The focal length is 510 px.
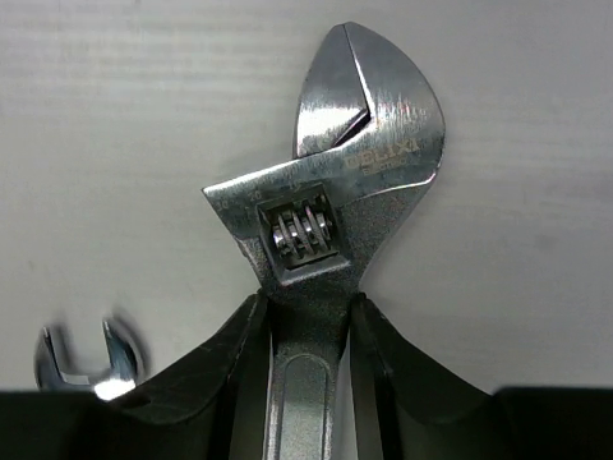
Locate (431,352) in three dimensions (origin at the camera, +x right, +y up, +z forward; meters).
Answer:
(0.037, -0.037, 0.150)

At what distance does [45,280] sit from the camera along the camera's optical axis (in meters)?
0.151

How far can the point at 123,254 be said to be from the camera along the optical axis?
149 millimetres

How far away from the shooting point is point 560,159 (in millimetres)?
139

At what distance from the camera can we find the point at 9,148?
0.476 ft

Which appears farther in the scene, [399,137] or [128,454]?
[399,137]

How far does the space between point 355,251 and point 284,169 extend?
0.029m

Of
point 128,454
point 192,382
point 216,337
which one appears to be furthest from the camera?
point 216,337

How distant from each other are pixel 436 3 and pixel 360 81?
3.1 cm

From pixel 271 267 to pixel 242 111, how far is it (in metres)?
0.044

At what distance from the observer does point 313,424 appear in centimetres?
14.7

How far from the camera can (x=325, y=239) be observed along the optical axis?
0.134 m

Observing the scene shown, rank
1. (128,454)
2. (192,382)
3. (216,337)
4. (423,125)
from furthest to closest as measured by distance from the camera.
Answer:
(423,125), (216,337), (192,382), (128,454)

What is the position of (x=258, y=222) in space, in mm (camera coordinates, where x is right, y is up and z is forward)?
(-13, 2, 134)

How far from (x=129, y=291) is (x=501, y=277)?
110 millimetres

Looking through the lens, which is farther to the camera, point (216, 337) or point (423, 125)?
point (423, 125)

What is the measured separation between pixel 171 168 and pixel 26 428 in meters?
0.117

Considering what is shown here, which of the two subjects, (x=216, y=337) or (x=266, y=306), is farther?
(x=266, y=306)

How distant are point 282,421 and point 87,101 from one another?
0.352 ft

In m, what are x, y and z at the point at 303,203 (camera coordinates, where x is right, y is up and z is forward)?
(-0.001, 0.007, 0.132)

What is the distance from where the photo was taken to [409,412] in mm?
63

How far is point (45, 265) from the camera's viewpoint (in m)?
0.150

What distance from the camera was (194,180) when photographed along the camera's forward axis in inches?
5.68
